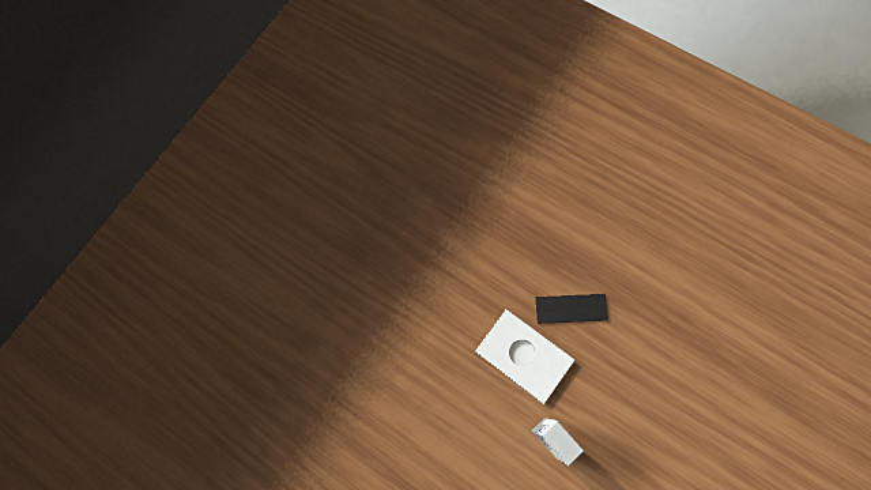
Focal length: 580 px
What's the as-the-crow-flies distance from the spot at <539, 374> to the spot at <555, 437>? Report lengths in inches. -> ~3 inches
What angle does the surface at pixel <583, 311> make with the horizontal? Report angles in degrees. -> ~0°
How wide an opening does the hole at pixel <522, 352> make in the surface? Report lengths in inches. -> ~1 inch
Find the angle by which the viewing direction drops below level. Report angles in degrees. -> ~74°
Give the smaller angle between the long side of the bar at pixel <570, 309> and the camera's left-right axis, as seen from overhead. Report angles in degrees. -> ~2°
